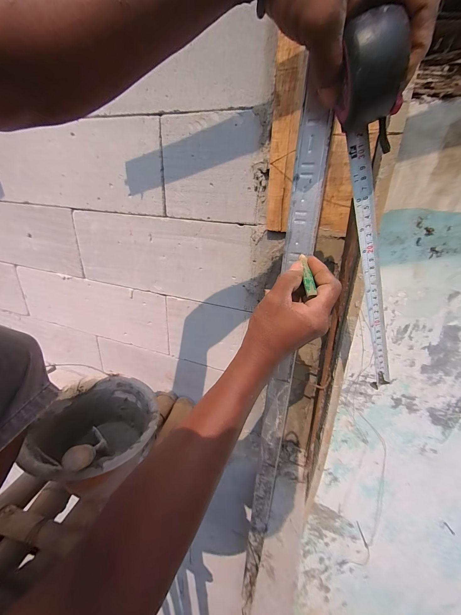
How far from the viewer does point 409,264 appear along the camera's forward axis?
0.52 metres

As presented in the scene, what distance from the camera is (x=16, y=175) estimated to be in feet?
2.33

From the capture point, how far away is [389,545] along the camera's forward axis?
88.1 centimetres

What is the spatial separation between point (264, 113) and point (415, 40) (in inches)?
12.55

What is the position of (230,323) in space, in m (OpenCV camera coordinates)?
(0.000, 0.040, 0.634)

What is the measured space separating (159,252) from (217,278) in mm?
169

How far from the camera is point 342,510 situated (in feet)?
2.89

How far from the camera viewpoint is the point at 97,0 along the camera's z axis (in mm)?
168

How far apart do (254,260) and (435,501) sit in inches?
35.31

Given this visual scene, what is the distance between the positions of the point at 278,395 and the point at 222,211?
1.285ft

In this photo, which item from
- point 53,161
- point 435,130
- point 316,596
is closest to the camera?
point 435,130

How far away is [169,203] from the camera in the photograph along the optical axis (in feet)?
1.89

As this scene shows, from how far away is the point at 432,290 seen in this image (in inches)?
20.57

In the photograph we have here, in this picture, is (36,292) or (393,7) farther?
(36,292)

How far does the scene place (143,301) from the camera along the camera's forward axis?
714 millimetres

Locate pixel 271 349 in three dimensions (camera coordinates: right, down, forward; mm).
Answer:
(42, 43, 254)

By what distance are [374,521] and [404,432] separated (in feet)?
1.42

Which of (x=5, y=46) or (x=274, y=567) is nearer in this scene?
(x=5, y=46)

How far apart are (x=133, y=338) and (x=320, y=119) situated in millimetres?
738

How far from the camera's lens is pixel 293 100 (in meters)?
0.40

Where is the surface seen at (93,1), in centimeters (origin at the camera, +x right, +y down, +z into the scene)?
(-9.3, -20.8, 16.8)

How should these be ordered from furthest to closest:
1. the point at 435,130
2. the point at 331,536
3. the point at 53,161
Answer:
the point at 331,536 > the point at 53,161 > the point at 435,130
